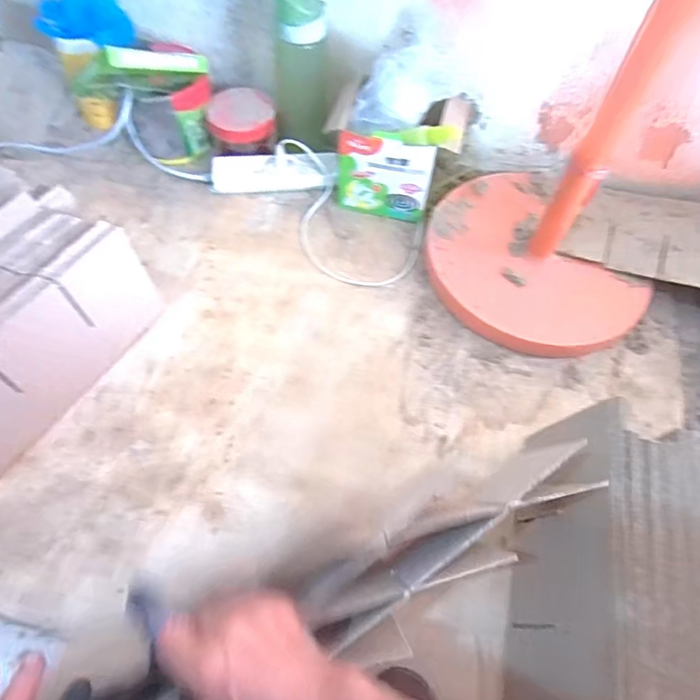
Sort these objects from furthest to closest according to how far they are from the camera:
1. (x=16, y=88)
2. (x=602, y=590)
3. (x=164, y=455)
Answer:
(x=16, y=88) → (x=164, y=455) → (x=602, y=590)

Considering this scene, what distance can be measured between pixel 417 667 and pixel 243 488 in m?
0.244

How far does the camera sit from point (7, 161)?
791mm

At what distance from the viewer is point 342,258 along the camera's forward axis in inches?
28.81

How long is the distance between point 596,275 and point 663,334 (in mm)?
118

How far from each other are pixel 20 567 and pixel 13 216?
1.190 feet

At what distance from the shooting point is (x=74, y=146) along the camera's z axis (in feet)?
2.757

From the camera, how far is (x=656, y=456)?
45.4 centimetres

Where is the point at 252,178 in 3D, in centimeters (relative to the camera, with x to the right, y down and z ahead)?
(-15.2, -26.9, 78.6)

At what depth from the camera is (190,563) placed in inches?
19.74

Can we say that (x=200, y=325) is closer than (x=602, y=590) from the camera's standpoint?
No

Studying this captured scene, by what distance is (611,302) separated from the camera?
2.267ft

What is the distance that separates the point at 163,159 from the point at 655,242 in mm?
770

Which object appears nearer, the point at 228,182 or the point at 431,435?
the point at 431,435

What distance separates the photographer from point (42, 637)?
0.480 meters

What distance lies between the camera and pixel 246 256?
0.726 metres

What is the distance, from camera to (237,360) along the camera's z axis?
63.4 centimetres

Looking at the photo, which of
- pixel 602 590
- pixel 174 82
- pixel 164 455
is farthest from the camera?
pixel 174 82

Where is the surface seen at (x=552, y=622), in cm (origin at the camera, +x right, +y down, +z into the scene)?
(17.7, 23.8, 43.8)

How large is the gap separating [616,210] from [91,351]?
757 millimetres

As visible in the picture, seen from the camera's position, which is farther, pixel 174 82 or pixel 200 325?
pixel 174 82

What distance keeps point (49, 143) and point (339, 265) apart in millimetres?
545

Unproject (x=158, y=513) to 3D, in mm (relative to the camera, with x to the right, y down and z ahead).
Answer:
(-200, 171, 527)
